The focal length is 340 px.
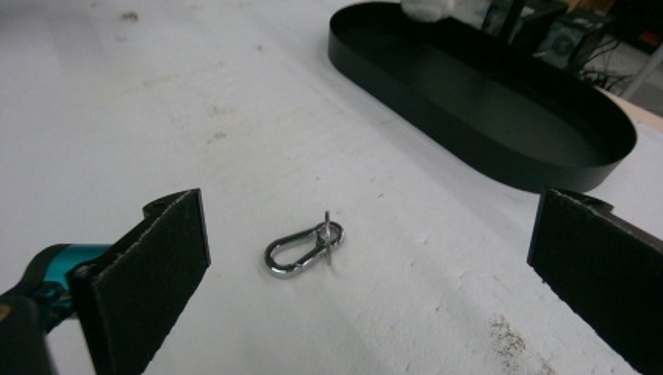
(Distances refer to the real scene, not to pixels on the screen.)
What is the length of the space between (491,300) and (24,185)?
0.287 metres

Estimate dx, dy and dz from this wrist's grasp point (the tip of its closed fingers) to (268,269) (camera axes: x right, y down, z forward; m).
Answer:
(-0.044, 0.039, 0.074)

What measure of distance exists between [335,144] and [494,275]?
0.462ft

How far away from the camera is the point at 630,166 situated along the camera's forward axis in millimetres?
280

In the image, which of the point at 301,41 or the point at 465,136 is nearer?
the point at 465,136

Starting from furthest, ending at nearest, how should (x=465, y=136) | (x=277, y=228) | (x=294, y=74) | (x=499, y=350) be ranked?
(x=294, y=74)
(x=465, y=136)
(x=277, y=228)
(x=499, y=350)

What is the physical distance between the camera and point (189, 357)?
0.154 metres

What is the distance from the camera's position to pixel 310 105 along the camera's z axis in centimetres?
29.3

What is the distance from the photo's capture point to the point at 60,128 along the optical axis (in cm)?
24.5

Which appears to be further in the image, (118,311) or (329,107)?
(329,107)

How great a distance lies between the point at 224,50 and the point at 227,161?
162 mm

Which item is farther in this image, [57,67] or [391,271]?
[57,67]

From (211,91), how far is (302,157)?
0.111 m

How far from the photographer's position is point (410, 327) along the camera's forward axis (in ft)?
0.566

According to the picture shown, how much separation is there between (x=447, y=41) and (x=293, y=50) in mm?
176

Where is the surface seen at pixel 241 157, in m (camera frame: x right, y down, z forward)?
(-0.064, -0.021, 0.243)

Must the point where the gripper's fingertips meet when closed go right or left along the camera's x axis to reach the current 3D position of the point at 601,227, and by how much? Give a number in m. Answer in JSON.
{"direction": "right", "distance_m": 0.048}

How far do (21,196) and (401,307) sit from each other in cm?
23.3

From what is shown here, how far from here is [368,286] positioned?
18.5cm

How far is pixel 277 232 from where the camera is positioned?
0.204 meters

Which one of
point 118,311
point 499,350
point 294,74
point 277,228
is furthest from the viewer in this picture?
point 294,74

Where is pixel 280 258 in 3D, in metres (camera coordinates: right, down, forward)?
(-0.029, 0.040, 0.191)

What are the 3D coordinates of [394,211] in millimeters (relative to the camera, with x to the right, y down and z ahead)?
(42, 16, 223)

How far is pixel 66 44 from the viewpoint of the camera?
324 millimetres

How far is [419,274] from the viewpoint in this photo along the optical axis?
0.194 m

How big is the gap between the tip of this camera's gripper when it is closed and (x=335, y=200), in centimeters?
11.2

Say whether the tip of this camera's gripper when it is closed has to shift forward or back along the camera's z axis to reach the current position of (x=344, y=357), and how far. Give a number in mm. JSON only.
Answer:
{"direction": "forward", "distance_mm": 48}
